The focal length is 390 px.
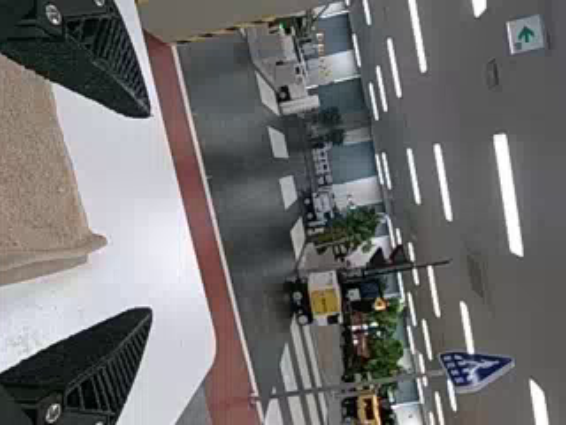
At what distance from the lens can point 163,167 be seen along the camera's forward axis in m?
0.542

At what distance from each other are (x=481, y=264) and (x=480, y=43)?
286.5cm

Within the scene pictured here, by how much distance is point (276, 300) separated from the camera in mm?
4747

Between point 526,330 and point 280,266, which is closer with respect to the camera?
point 526,330

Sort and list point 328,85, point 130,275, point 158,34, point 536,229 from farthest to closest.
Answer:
point 328,85 → point 536,229 → point 158,34 → point 130,275

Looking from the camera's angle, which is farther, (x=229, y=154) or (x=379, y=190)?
(x=379, y=190)

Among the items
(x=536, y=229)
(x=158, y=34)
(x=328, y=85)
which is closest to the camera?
(x=158, y=34)

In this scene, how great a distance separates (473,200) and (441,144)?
1.365 metres

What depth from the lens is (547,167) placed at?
2988 millimetres

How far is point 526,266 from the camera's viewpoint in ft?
12.283

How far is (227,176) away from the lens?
381.0 cm

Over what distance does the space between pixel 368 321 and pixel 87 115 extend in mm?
12011

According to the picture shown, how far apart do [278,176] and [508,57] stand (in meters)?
4.170

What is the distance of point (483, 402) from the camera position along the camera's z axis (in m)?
6.326

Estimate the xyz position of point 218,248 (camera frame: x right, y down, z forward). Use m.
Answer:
(-0.523, 0.297, 3.180)

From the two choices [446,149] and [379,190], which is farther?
[379,190]

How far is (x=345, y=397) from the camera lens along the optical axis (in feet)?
26.413

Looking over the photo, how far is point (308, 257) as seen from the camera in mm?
7985

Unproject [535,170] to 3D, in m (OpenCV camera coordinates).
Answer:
(2.184, -0.360, 3.191)

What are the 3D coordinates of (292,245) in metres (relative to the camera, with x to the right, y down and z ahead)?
(0.182, 0.574, 6.755)

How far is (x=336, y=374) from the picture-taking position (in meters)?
8.371

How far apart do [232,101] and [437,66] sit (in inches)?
116.72

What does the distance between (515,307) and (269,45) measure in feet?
18.234
